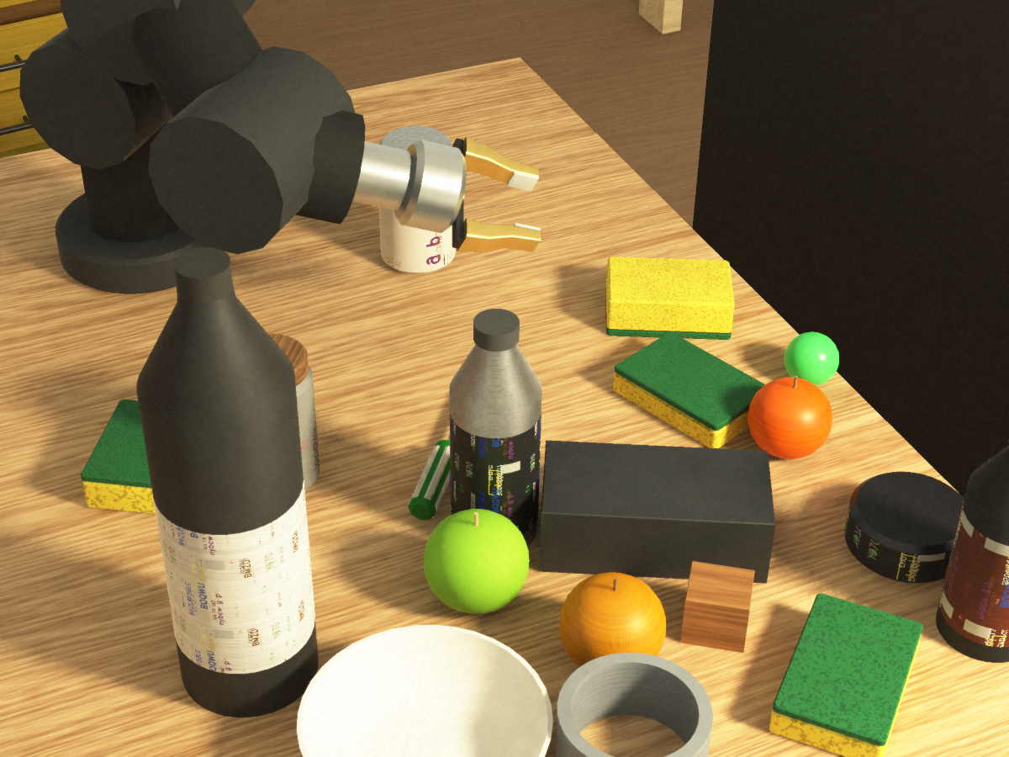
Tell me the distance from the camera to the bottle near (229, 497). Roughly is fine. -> Approx. 0.9 m.
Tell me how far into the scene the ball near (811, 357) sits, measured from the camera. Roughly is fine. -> Approx. 1.3 m.
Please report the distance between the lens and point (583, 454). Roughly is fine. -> Approx. 1.1 m.
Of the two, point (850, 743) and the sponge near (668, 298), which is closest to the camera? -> Point (850, 743).
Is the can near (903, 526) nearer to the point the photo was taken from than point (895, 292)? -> Yes.
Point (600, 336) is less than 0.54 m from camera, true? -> No.
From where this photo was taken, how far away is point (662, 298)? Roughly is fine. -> Approx. 1.3 m.
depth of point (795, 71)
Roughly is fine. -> Approx. 1.7 m.
